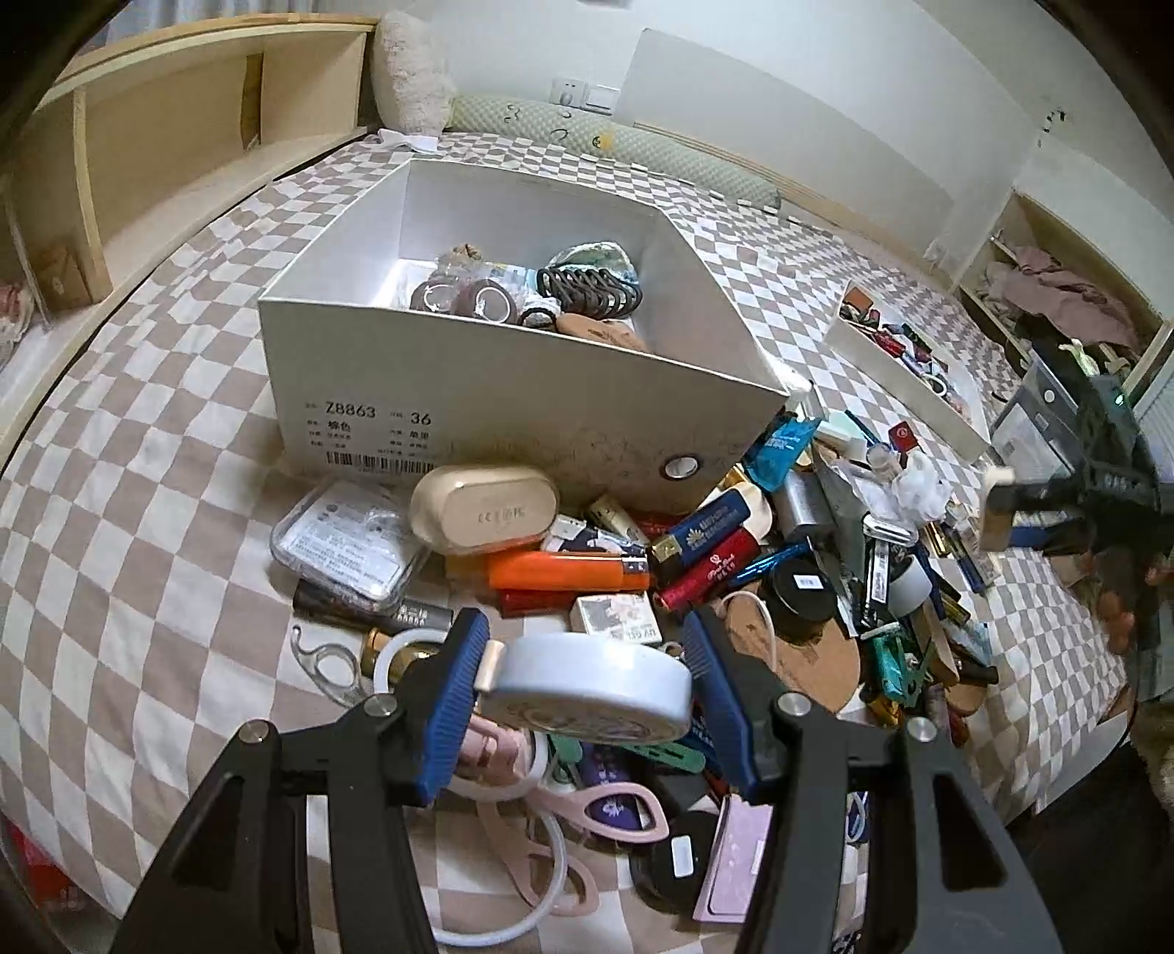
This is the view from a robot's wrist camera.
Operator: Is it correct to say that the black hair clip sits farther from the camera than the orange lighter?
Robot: Yes.
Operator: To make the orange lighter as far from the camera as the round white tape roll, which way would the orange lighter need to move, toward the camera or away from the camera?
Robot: Toward the camera.
